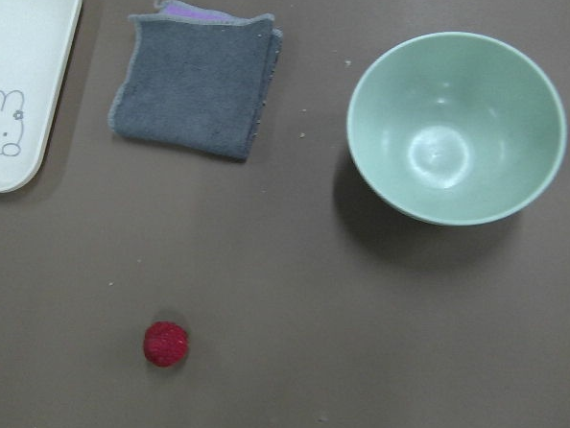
**Question:** Please determine how far apart the point at (396, 120) and the point at (52, 95) are. Use cm.
**Answer:** 29.5

**Question:** Straight-line distance, the point at (8, 46) to the point at (107, 179)? Use cm.
**Answer:** 18.1

**Question:** How far does the camera sit from the point at (107, 179)? Use cm.
**Answer:** 37.6

